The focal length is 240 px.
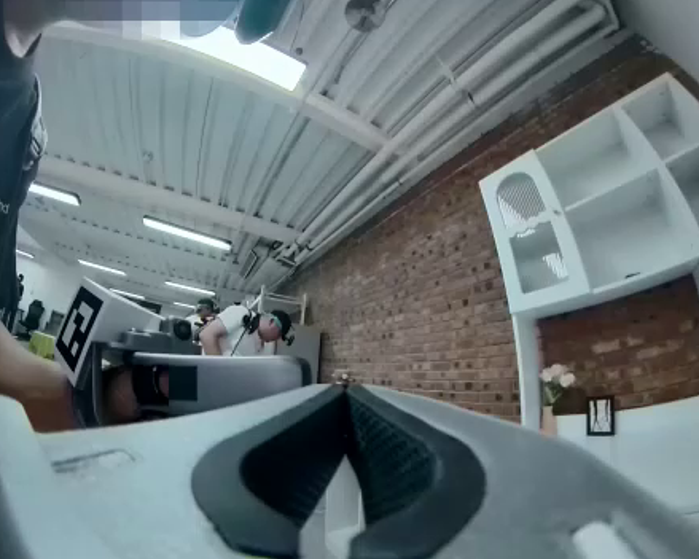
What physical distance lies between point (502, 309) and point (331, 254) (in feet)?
7.68

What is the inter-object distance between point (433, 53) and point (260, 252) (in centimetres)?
356.7

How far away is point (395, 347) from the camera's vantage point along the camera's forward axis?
182.8 centimetres

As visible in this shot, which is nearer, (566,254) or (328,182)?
(566,254)

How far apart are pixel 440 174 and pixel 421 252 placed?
26.88 inches

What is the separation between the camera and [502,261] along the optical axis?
36.54 inches

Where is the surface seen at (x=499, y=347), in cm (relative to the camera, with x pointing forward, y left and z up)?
(116.1, -80.0, -37.5)

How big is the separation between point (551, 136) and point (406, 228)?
1.28m

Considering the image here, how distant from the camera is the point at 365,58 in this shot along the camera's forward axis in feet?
4.46

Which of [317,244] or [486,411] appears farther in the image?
[317,244]

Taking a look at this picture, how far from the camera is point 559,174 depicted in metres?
0.91

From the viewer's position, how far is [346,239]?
2974 mm

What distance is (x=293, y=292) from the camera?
4151 mm

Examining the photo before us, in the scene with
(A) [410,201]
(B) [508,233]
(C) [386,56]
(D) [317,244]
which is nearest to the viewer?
(B) [508,233]

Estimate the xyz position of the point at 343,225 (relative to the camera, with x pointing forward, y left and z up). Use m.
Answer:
(2.686, 0.072, 0.614)

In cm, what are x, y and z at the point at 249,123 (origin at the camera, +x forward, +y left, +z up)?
(190.4, 94.5, 145.5)

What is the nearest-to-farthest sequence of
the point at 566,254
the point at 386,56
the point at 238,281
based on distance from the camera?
1. the point at 566,254
2. the point at 386,56
3. the point at 238,281

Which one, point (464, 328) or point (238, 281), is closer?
point (464, 328)

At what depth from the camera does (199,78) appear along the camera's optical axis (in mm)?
1442

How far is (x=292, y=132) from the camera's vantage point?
6.587ft

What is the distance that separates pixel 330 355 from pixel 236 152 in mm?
2424

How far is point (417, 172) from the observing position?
6.336 ft

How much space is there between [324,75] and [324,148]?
0.76 metres
